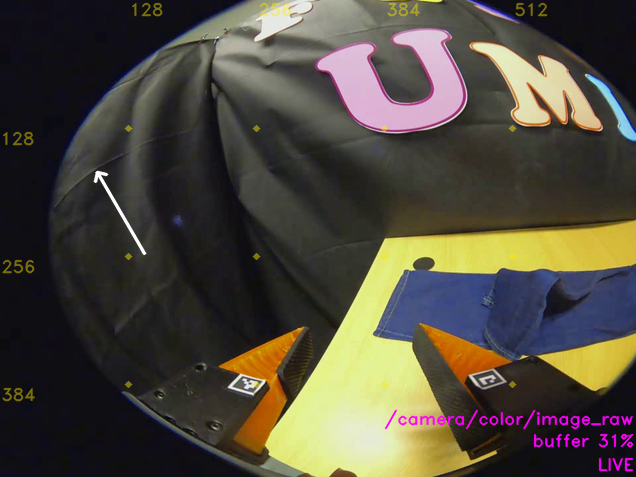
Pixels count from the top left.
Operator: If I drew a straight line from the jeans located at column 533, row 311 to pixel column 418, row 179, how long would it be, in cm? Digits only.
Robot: 35.7
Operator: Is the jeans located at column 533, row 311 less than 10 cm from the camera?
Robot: No.
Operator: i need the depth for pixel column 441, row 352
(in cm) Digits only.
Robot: 7.8
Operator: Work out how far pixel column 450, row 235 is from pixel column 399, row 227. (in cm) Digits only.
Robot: 13.3
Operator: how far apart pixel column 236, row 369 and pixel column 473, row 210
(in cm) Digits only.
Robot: 50.3
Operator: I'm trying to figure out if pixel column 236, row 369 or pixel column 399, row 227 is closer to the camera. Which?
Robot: pixel column 236, row 369
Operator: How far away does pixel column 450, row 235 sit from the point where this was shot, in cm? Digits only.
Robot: 44.5
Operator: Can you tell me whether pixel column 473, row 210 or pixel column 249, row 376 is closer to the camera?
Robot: pixel column 249, row 376
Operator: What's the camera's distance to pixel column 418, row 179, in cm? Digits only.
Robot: 39.1
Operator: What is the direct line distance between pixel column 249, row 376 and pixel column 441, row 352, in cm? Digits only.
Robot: 9.1
